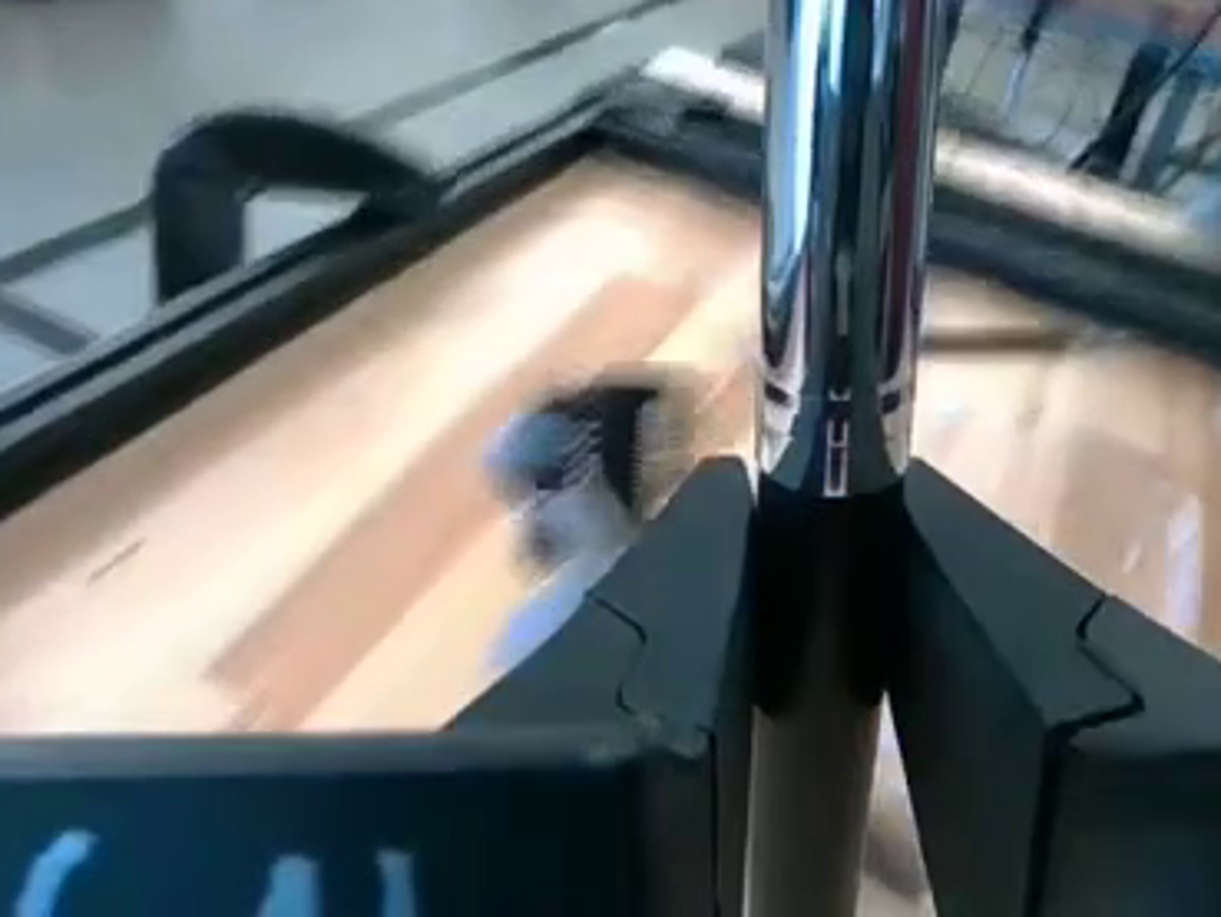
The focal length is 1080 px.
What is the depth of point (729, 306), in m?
0.419
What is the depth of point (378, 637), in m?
0.251
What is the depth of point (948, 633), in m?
0.077
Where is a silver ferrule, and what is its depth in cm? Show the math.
Pixel: (858, 38)
Edges: (766, 180), (932, 185)
Apparent span = √((932 − 766)² + (185 − 180)²) = 166 px
Physical span ≈ 1.2 cm
Depth = focal length × physical span ÷ apparent span = 1080 × 1.2 ÷ 166 = 7.8 cm
